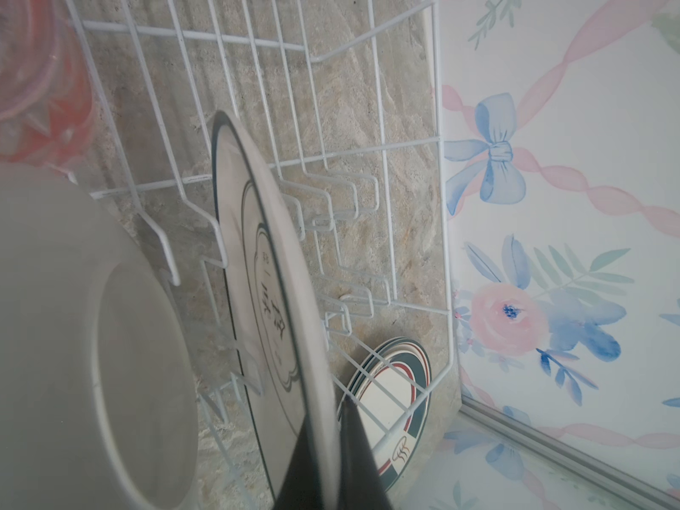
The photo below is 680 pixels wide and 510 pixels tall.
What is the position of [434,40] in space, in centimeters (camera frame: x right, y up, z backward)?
(12.9, 27.6, -39.7)

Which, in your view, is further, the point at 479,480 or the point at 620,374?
the point at 479,480

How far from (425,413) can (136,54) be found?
0.507 meters

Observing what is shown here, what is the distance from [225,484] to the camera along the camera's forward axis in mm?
257

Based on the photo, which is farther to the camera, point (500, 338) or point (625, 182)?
point (500, 338)

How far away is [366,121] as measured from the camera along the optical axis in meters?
0.328

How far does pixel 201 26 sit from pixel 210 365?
0.243 metres

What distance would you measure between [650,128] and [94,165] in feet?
1.642

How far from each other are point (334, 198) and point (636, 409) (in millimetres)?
529

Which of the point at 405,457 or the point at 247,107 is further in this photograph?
the point at 405,457

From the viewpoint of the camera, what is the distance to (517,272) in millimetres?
467

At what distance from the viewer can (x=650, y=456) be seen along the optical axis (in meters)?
0.443

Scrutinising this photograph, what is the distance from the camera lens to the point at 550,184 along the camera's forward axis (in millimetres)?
388

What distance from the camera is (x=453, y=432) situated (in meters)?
0.625

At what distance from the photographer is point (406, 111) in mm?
375

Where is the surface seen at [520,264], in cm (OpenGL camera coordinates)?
(28.3, -1.5, -45.7)

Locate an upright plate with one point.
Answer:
[267,283]

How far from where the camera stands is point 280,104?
0.252 metres
